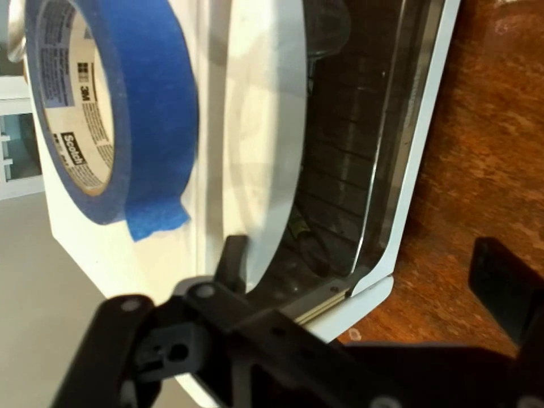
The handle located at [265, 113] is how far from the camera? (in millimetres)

Around 132mm.

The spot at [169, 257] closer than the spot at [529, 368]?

No.

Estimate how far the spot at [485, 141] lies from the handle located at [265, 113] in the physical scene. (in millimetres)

Around 201mm.

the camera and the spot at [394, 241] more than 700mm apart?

No.

